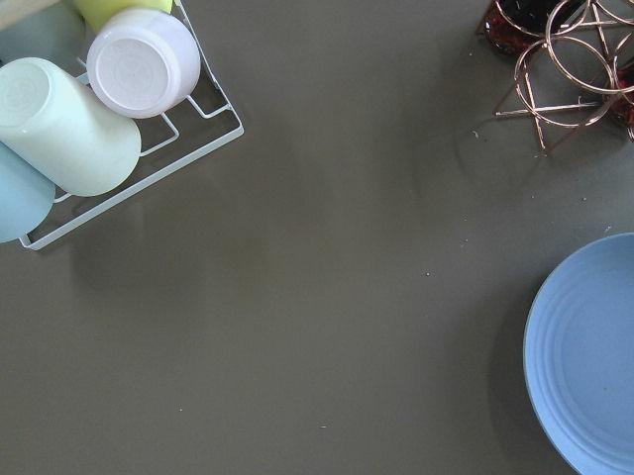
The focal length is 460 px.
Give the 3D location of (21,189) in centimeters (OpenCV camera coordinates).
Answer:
(-20.7, -3.5, 32.0)

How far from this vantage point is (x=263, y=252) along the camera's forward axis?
0.427 m

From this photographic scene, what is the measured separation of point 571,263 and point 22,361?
0.489 metres

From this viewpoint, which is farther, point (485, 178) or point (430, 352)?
point (485, 178)

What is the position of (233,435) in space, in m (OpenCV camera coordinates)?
(-0.072, 0.168, 0.395)

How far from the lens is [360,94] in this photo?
457mm

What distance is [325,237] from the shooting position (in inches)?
16.89

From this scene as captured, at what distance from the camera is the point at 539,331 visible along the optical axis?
39.0 centimetres

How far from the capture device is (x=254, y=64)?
0.464 metres

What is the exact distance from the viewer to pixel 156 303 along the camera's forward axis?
0.418 metres

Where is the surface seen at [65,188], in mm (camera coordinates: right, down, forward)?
(-186, -38, 341)

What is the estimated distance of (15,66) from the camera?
283 mm

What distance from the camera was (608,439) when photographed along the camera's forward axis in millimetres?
386

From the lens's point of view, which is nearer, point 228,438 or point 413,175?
point 228,438

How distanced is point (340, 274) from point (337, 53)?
22.5 centimetres

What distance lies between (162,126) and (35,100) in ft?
0.570

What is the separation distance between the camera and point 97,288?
421 millimetres

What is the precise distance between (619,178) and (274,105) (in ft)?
1.115

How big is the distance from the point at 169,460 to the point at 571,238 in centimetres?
41.0

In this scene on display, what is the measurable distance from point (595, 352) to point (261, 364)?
0.294 meters

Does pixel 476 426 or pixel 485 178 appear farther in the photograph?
pixel 485 178
